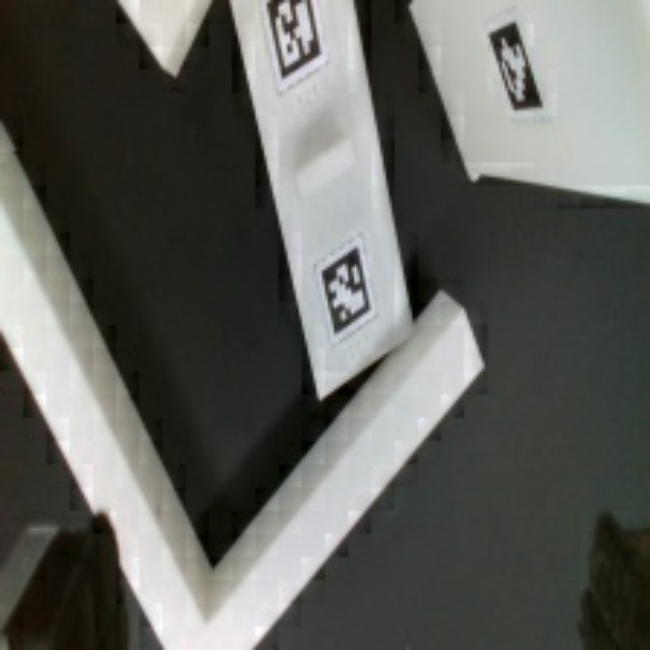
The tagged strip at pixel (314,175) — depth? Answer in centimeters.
20.4 centimetres.
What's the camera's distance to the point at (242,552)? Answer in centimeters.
23.5 centimetres.
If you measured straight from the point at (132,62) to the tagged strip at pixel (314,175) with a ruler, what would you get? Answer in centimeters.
9.3 centimetres.
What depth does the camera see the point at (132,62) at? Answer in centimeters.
21.7 centimetres.
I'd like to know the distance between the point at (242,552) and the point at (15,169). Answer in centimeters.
14.6 centimetres.
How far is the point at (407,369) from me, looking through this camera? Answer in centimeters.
22.5 centimetres.
